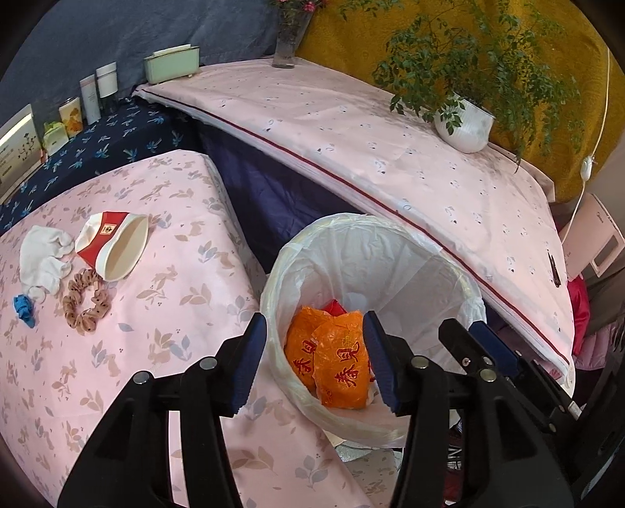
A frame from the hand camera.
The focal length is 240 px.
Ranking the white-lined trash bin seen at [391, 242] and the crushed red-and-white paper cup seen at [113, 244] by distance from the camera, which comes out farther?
In this photo, of the white-lined trash bin seen at [391, 242] and the crushed red-and-white paper cup seen at [113, 244], the more distant one is the white-lined trash bin.
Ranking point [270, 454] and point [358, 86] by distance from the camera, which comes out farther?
In this photo, of point [270, 454] and point [358, 86], the more distant one is point [358, 86].
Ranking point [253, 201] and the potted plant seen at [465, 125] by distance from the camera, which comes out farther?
In this photo, of point [253, 201] and the potted plant seen at [465, 125], the more distant one is point [253, 201].
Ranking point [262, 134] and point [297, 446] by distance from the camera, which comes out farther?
In this photo, of point [262, 134] and point [297, 446], the more distant one is point [262, 134].
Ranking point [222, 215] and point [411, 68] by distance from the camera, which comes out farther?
In this photo, of point [222, 215] and point [411, 68], the more distant one is point [411, 68].
